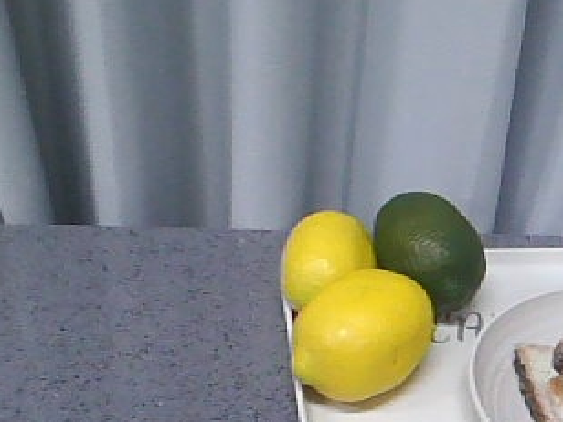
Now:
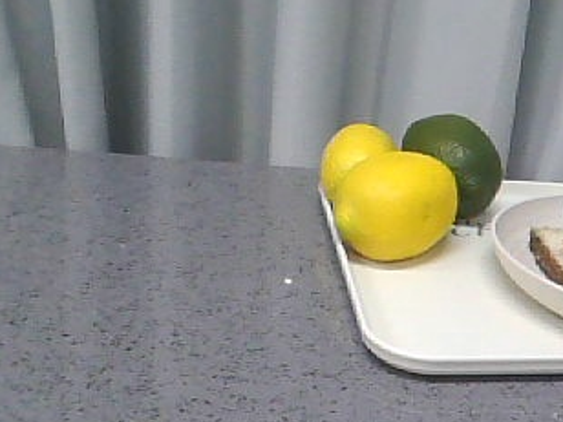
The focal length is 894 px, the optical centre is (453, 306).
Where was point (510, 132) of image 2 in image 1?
[501, 174]
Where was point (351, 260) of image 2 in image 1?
[310, 401]
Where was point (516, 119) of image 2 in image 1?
[507, 160]
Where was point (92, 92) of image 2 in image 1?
[24, 160]
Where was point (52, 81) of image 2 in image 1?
out of view
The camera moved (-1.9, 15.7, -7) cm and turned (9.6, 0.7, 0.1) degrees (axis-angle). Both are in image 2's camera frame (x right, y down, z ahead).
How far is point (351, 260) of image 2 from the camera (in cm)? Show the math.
Match in image 1: (310, 401)
Lens distortion: small
Corrected for the turn = (310, 401) rotated by (-9.6, -0.7, -0.1) degrees = (294, 557)
Shift in y = 557 - 260 = 297 px
Pixels from centre = 557 - 306 = 251 px
Depth = (focal length * move down - pixels from centre * move ahead) / shift = (894 * 15.7 - 251 * (-7)) / 297 = (14035.8 - (-1757)) / 297 = 15792.8 / 297 = 53.2 cm
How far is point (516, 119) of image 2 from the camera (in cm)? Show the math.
Match in image 1: (507, 160)
Lens distortion: small
Corrected for the turn = (507, 160) rotated by (-9.6, -0.7, -0.1) degrees = (495, 311)
Shift in y = 311 - 119 = 192 px
Pixels from centre = 311 - 306 = 5 px
Depth = (focal length * move down - pixels from centre * move ahead) / shift = (894 * 15.7 - 5 * (-7)) / 192 = (14035.8 - (-35)) / 192 = 14070.8 / 192 = 73.3 cm
